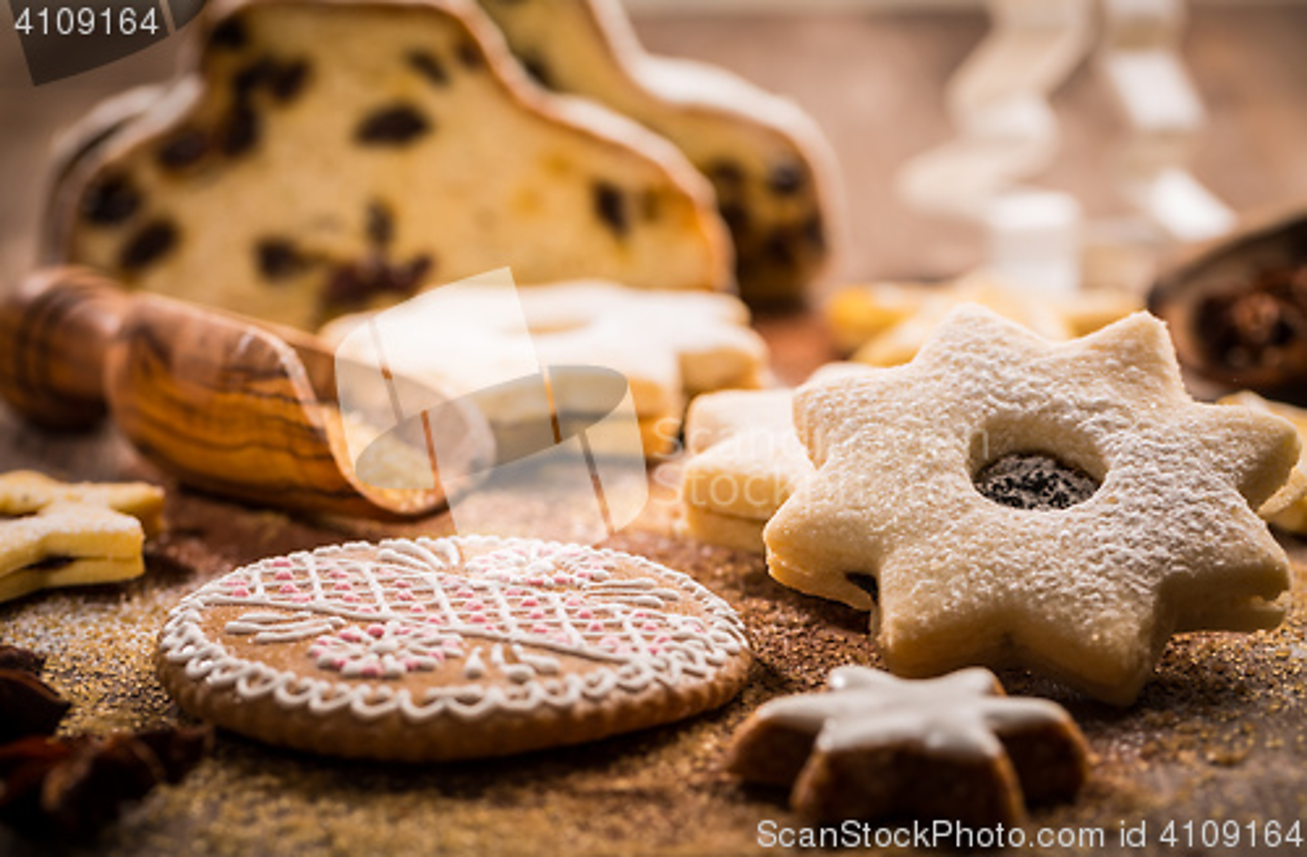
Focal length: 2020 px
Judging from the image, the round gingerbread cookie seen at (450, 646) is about 6.9 cm long.
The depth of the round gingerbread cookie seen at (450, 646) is 23.7 cm.
